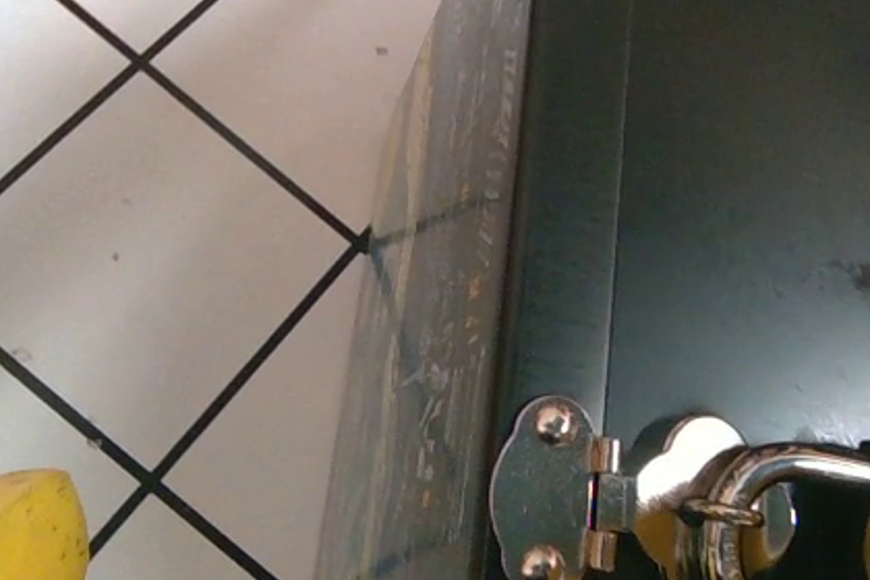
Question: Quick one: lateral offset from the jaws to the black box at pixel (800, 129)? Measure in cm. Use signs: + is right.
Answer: 4.9

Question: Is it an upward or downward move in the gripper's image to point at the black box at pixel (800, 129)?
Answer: up

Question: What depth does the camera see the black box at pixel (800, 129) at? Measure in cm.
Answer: 12.3

